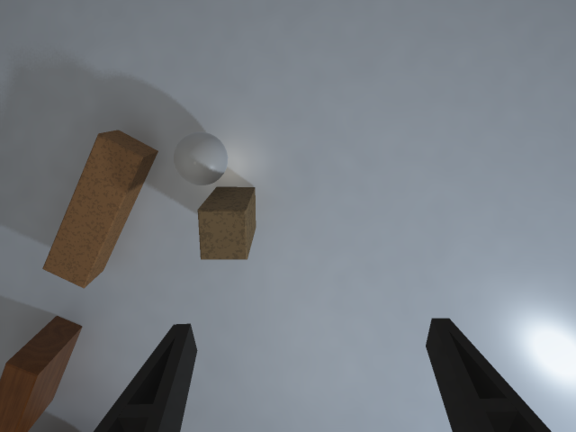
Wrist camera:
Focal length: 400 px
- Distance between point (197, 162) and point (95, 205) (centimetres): 6.8
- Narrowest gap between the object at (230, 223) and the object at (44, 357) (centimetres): 12.7
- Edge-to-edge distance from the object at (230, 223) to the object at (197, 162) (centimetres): 0.5
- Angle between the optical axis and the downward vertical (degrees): 16
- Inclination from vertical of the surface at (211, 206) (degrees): 2
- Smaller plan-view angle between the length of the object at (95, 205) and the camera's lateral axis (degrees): 61
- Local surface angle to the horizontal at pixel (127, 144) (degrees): 89
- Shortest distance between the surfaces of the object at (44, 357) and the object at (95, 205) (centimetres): 4.9
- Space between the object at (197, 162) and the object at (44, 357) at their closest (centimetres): 14.1
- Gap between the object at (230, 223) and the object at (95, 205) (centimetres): 4.3
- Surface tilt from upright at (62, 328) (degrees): 0
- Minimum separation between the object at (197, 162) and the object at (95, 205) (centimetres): 1.4
